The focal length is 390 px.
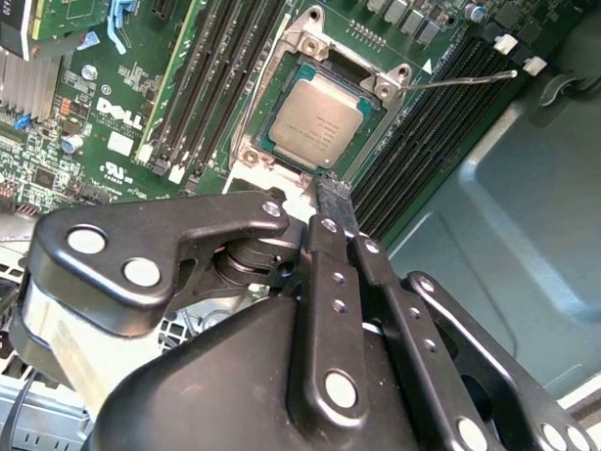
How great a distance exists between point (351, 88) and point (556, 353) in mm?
153

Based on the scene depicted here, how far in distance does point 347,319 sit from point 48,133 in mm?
226

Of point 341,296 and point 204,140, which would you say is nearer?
point 341,296

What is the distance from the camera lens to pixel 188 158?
0.23 m

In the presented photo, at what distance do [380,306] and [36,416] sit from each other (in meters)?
0.26

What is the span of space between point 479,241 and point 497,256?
17mm

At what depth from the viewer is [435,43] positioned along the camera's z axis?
201mm

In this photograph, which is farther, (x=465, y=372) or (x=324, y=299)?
(x=465, y=372)

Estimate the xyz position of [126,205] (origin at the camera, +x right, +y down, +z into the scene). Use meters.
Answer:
(-0.037, -0.004, 0.082)

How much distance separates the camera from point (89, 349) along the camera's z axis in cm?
6.4

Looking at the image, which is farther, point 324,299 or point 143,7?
point 143,7

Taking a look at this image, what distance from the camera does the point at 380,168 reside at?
23.7cm

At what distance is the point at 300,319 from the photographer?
3.18 inches

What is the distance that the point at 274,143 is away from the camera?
224mm

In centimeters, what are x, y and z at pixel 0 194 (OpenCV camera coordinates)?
(-19.2, -2.0, 24.2)

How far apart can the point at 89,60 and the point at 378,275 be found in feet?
0.63

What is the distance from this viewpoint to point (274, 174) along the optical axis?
9.18 inches

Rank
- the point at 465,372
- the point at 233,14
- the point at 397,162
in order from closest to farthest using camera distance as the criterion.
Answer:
1. the point at 465,372
2. the point at 233,14
3. the point at 397,162

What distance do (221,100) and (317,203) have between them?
107 millimetres

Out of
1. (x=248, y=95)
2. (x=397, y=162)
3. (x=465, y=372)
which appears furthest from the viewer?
(x=397, y=162)

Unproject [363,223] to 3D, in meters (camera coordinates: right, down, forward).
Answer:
(0.042, -0.001, 0.259)

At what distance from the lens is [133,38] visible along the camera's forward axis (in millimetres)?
197

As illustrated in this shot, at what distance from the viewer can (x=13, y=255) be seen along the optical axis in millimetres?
286
